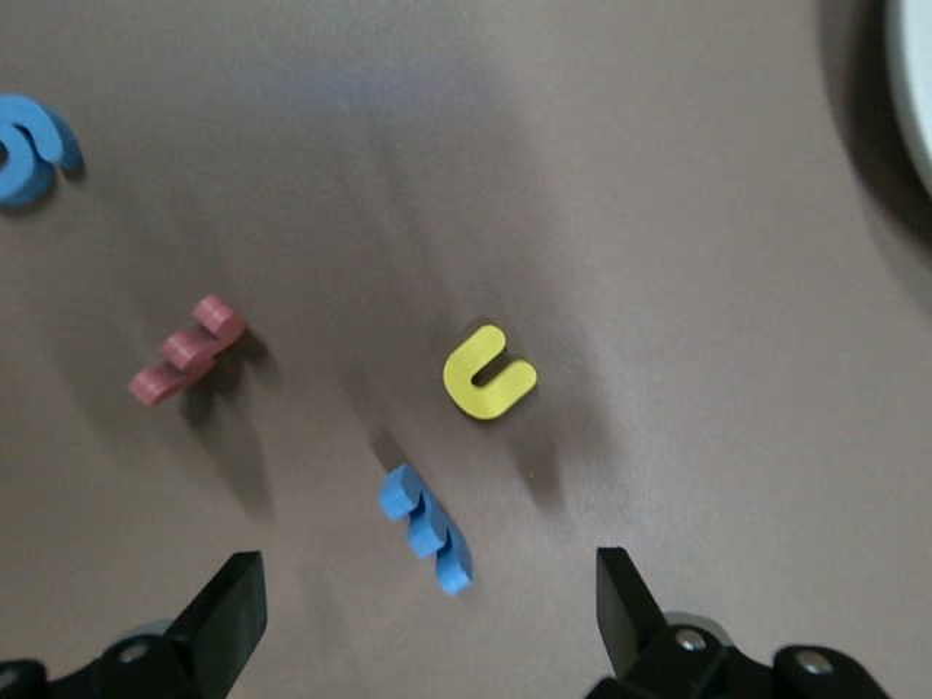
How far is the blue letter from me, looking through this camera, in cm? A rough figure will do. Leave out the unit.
16
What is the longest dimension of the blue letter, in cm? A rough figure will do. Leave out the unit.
4
